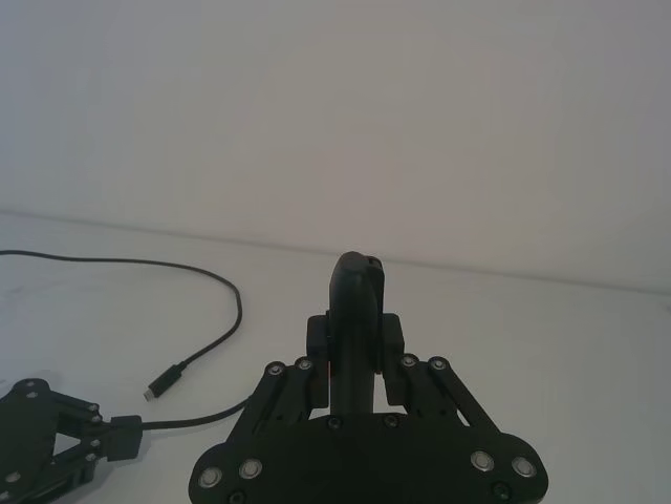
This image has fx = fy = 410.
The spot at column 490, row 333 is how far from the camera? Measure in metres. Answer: Maybe 0.392 m.
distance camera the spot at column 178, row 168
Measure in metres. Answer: Around 0.561 m.
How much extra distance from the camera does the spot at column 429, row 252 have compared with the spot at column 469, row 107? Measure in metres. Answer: Around 0.096 m deeper.
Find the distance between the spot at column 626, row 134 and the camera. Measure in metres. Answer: I'd say 0.448 m.
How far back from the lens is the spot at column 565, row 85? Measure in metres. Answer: It's 0.435 m away.
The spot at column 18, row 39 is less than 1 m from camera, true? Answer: Yes
